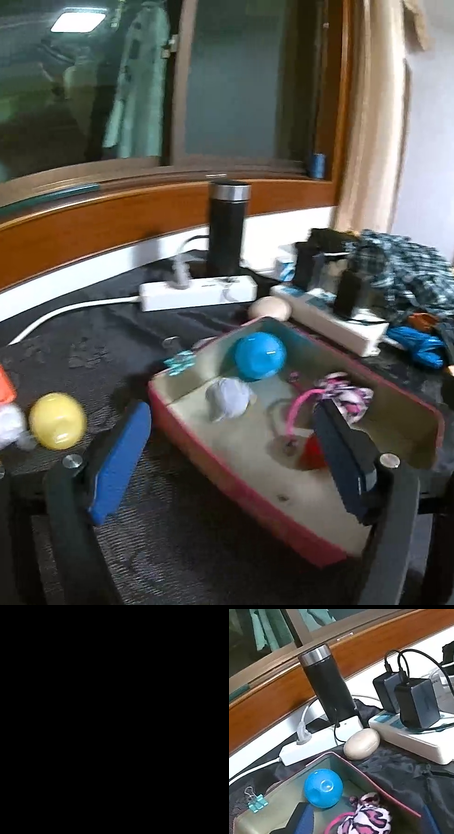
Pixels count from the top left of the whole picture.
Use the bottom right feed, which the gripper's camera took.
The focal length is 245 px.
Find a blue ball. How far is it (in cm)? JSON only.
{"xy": [322, 786], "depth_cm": 30.2}
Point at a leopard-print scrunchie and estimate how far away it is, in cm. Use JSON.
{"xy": [365, 824], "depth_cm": 22.4}
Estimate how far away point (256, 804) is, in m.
0.309
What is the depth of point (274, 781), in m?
0.464
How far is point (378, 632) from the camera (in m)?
0.732
